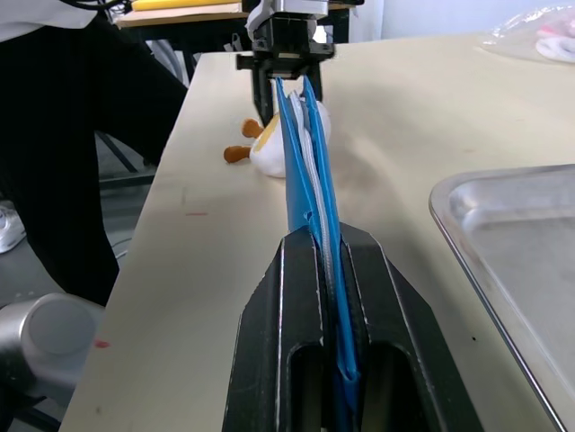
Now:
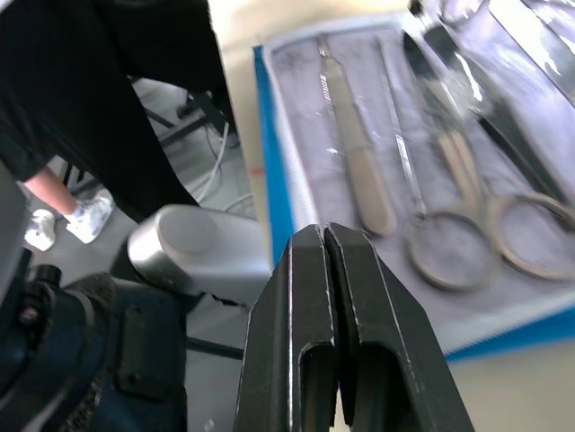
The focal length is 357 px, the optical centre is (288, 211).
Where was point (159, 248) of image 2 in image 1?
[16, 340]
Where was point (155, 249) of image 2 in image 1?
[12, 340]
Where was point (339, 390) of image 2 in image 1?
on the gripper
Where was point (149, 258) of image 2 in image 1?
[1, 347]
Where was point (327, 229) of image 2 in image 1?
on the gripper
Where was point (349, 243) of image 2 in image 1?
on the gripper
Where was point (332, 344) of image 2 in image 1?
on the gripper
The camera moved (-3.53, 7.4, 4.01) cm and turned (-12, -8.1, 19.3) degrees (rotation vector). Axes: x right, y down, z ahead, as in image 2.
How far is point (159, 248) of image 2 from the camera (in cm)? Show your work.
Same point in image 1: (16, 340)
Lens distortion: small
With the camera's turn undone = (16, 340) rotated by (12, 8.1, -19.3) degrees = (139, 317)
Disparity in y = 317 - 248 = 69 px
Pixels from centre = 317 - 211 = 106 px
Depth = (focal length × move down - pixels from centre × move ahead) / disparity = (357 × 7.4 - 106 × 4.01) / 69 = (2641.8 - 425.06) / 69 = 2216.74 / 69 = 32.1 cm
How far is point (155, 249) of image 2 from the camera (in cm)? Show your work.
Same point in image 1: (12, 340)
Lens distortion: small
With the camera's turn undone = (12, 340) rotated by (12, 8.1, -19.3) degrees = (136, 318)
Disparity in y = 318 - 249 = 69 px
Pixels from centre = 318 - 211 = 107 px
Depth = (focal length × move down - pixels from centre × move ahead) / disparity = (357 × 7.4 - 107 × 4.01) / 69 = (2641.8 - 429.07) / 69 = 2212.73 / 69 = 32.1 cm
